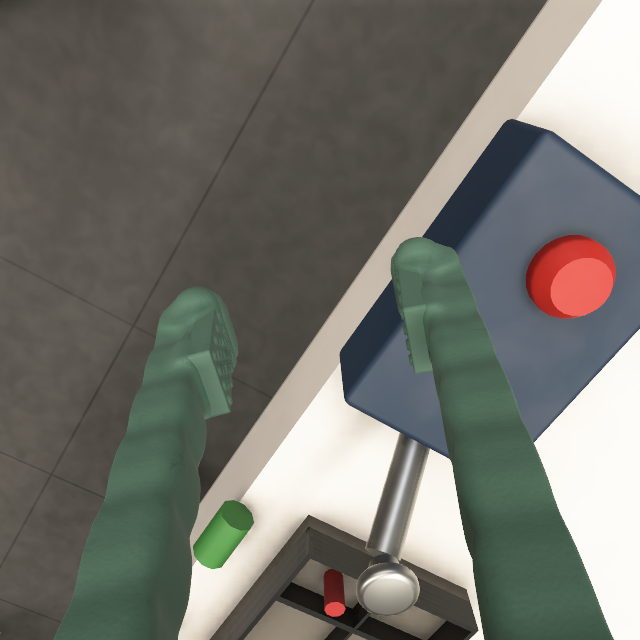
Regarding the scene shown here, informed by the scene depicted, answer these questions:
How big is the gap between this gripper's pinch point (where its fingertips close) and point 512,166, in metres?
0.109

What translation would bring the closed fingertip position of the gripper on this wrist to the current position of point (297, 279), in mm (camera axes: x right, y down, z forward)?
(-43, -78, 1022)

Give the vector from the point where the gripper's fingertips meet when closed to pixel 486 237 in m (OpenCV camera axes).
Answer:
(0.068, -0.028, 0.060)

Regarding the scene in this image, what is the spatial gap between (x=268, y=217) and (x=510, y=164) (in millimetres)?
938

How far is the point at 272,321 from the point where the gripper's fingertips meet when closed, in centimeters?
106.4

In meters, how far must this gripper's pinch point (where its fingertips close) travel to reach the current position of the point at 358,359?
0.104

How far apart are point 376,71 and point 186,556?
1.064 m

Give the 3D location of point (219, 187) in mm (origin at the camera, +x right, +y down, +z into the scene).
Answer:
(-190, -251, 1117)

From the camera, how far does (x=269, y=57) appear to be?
3.368 feet

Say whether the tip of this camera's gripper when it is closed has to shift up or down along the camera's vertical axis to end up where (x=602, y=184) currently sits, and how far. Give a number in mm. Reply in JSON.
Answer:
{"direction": "up", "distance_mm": 47}

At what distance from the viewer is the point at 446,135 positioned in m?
1.086

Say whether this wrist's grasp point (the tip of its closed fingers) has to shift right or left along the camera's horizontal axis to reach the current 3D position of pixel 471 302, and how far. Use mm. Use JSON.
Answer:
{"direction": "right", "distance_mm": 37}

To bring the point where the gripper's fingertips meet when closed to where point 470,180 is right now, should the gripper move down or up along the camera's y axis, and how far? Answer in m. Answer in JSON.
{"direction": "up", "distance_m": 0.057}

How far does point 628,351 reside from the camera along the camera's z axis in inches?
12.30

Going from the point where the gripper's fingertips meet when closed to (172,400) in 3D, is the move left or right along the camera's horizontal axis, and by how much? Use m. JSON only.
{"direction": "left", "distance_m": 0.028}

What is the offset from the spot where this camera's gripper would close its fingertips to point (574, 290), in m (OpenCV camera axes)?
(0.101, -0.007, 0.055)

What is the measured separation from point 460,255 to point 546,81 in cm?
9.1

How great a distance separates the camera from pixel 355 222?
45.25 inches

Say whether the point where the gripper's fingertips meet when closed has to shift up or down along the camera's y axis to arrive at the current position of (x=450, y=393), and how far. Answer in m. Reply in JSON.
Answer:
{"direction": "down", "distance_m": 0.017}

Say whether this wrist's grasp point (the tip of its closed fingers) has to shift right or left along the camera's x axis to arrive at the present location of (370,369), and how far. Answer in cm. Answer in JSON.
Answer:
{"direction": "right", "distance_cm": 2.4}
